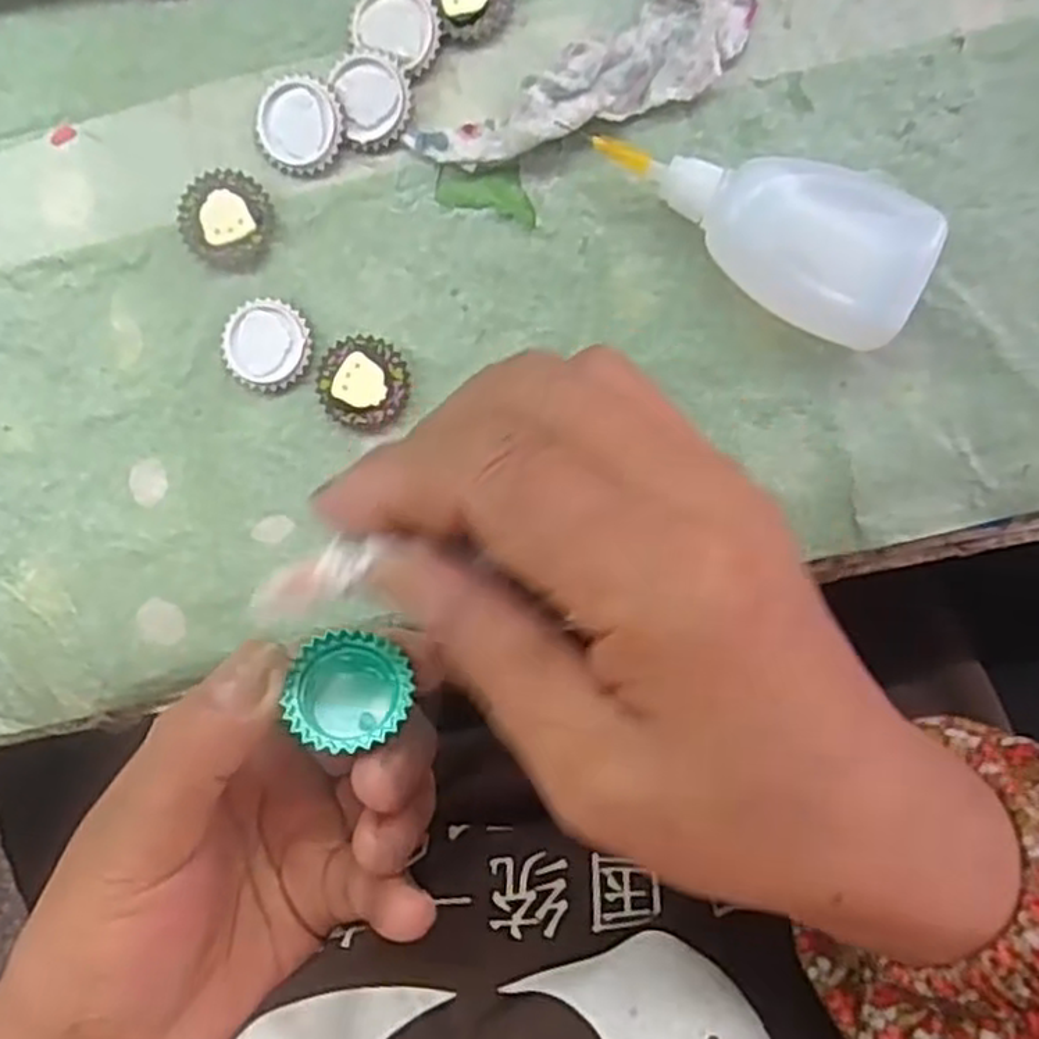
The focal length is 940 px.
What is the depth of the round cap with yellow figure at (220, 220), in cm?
28.9
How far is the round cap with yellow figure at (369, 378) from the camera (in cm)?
29.1
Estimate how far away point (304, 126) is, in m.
0.281
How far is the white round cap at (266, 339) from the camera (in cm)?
29.1
